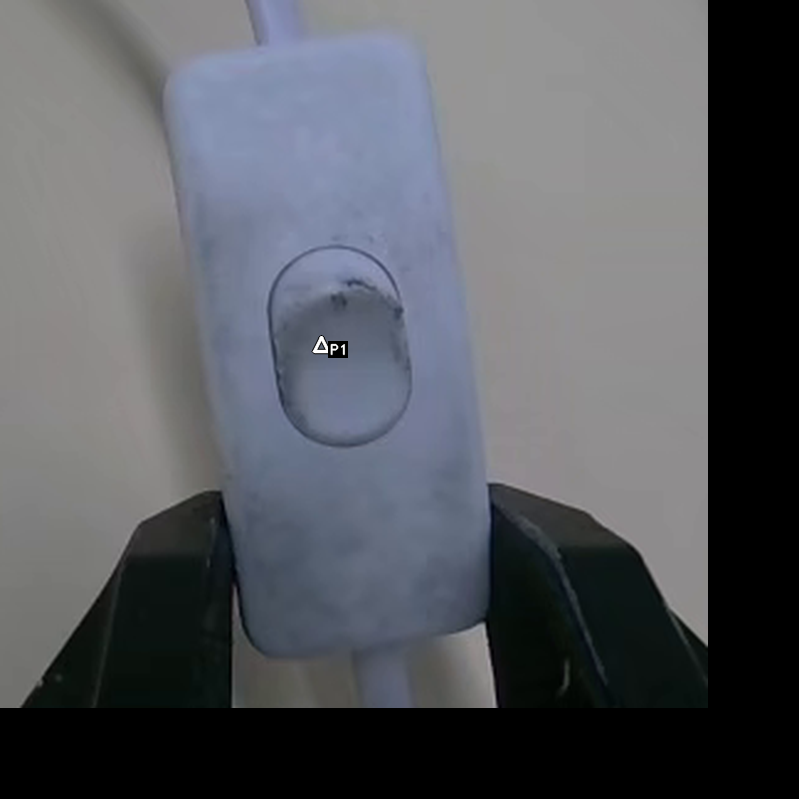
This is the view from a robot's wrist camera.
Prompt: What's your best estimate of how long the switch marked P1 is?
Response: around 1.7 centimeters

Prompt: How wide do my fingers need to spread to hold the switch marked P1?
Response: around 1.1 centimeters

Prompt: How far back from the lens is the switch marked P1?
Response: around 8.3 centimeters

